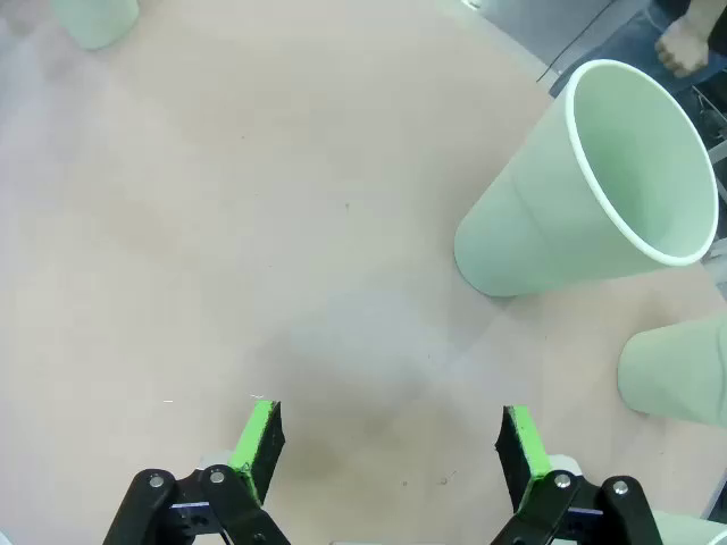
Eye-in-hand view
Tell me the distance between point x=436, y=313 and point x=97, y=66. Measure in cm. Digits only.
35.5
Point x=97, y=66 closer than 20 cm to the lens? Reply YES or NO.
NO
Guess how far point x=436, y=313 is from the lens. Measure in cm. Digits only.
26.6
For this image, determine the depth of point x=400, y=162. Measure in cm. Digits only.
28.0
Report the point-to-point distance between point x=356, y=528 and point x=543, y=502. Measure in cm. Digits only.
20.1
